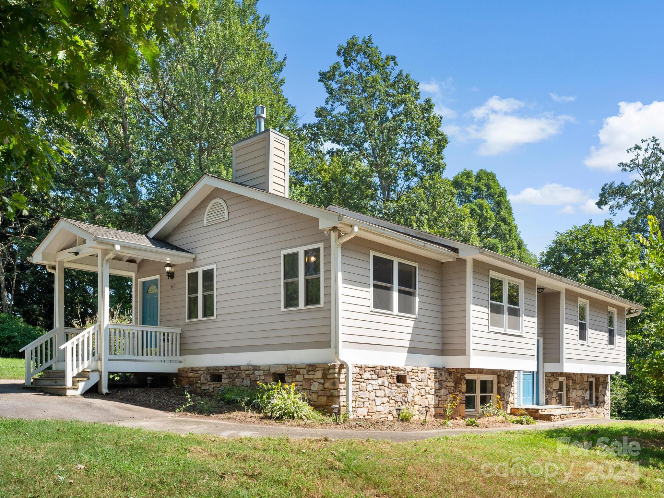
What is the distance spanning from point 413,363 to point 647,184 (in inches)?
1349

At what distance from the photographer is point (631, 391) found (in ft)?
89.1

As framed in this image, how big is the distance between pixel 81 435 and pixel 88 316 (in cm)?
2341

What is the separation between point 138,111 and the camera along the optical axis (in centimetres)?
2658

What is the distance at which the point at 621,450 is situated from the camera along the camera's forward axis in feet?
32.5

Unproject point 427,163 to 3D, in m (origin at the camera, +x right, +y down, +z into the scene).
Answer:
(5.27, -4.68, 32.78)

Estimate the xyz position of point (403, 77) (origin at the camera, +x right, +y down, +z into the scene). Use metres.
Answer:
(4.04, -9.71, 33.72)

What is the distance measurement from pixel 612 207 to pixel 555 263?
14.0m

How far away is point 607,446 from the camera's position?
10.1 metres

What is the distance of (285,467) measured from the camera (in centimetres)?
682

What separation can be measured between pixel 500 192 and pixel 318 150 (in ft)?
70.1

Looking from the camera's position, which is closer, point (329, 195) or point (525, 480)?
point (525, 480)

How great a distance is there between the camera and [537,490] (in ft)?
23.3

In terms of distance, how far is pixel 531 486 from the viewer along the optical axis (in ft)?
23.7

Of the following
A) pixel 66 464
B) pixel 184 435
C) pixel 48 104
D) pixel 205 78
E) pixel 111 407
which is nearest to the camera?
pixel 48 104

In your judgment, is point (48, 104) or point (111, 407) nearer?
point (48, 104)

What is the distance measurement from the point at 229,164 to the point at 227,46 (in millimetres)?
5482

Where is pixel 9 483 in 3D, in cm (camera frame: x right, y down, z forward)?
(-311, 226, 575)

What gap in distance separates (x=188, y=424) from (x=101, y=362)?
4720 millimetres

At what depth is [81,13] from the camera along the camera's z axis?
5176mm

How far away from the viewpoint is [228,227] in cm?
1469

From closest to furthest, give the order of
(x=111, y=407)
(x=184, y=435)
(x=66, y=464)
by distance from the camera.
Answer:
1. (x=66, y=464)
2. (x=184, y=435)
3. (x=111, y=407)

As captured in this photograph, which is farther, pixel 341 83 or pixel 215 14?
pixel 341 83
